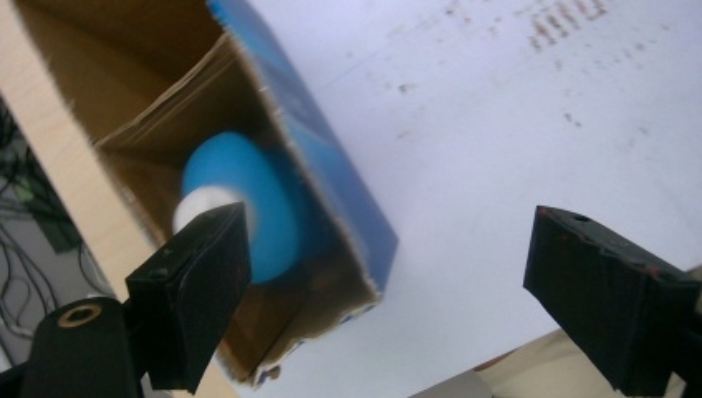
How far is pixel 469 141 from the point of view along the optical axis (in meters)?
0.33

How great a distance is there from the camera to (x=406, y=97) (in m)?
0.33

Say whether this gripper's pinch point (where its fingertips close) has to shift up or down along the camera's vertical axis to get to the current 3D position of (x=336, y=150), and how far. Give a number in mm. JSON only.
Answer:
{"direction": "up", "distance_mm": 52}

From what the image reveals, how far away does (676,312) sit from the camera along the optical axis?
0.06 m

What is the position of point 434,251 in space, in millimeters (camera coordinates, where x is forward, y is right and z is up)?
(341, 79, -49)

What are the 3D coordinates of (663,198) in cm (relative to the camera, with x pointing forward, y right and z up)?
(31.5, 27.6, 0.1)

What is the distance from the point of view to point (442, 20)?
32.4cm

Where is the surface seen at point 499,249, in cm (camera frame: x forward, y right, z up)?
(33.3, 13.7, -4.6)

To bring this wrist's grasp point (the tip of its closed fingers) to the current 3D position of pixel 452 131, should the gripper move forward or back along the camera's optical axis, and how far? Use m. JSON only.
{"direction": "forward", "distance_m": 0.216}

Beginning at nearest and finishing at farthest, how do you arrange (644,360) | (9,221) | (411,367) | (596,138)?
(644,360)
(596,138)
(411,367)
(9,221)

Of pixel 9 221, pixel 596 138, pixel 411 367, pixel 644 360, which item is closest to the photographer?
pixel 644 360

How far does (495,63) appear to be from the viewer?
1.054ft

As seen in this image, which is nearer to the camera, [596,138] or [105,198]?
[596,138]

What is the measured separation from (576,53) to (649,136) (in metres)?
0.10

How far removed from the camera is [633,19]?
307 mm

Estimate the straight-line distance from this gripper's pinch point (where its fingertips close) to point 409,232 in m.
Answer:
0.23

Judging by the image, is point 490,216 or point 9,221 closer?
point 490,216

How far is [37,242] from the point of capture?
3.801ft

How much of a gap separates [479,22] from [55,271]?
1434 mm

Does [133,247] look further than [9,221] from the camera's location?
No

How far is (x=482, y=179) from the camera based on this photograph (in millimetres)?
331

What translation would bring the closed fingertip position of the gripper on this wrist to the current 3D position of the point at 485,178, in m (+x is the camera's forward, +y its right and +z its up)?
(0.217, 0.114, 0.027)

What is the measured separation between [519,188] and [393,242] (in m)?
0.12

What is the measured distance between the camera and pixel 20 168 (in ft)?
3.67

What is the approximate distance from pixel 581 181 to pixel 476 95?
123 mm

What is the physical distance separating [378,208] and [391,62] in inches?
5.33

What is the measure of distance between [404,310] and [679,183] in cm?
26.9
